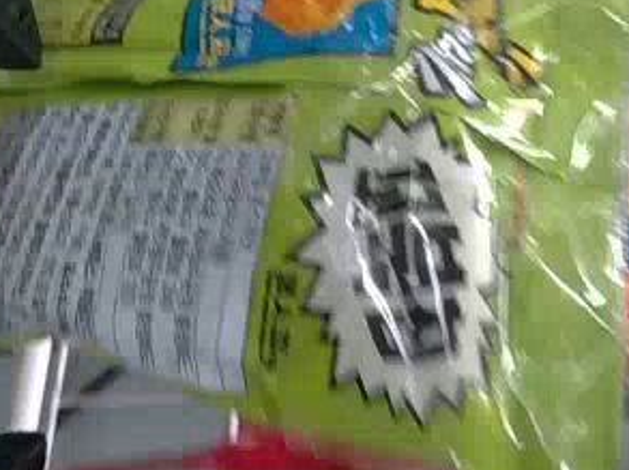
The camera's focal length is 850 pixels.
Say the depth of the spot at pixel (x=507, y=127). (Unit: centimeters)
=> About 16.3 centimeters
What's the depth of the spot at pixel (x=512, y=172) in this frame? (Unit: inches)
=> About 6.3 inches
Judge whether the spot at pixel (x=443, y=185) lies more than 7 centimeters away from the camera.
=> Yes
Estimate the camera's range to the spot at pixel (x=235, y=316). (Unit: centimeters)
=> About 15.1 centimeters
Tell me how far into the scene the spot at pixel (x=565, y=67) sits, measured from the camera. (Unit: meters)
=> About 0.175 meters
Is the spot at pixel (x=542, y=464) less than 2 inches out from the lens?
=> No
